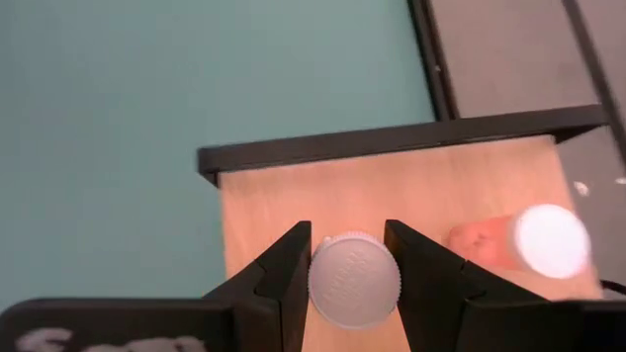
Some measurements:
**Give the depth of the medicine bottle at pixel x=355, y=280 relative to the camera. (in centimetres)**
8 centimetres

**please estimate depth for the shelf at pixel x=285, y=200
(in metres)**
0.17 metres

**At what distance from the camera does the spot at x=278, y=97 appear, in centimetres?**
35 centimetres

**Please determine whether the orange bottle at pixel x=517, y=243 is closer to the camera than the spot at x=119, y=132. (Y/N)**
Y

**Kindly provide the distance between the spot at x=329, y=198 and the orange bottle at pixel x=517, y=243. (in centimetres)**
9 centimetres

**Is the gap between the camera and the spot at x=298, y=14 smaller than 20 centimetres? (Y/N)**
N

